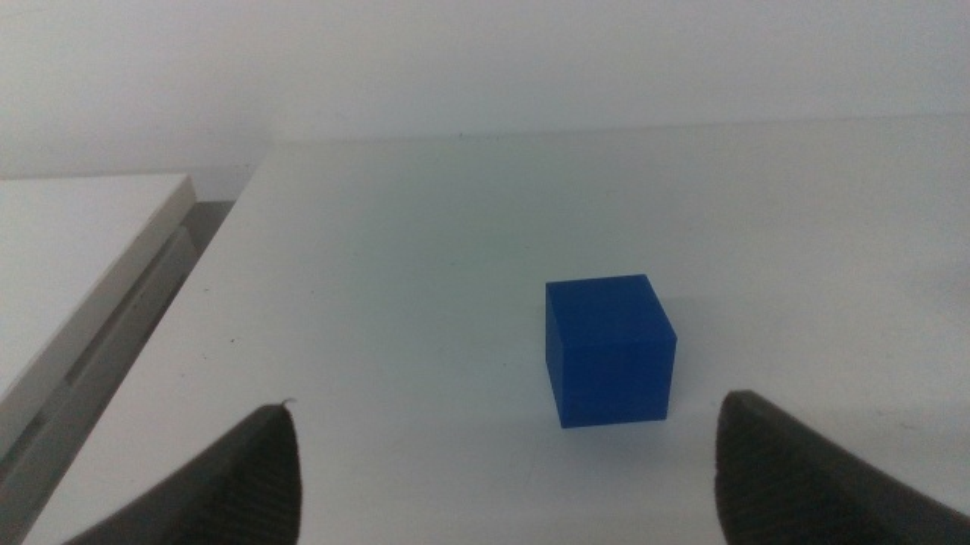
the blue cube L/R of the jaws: Right
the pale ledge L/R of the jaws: Left
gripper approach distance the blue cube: 15.9 cm
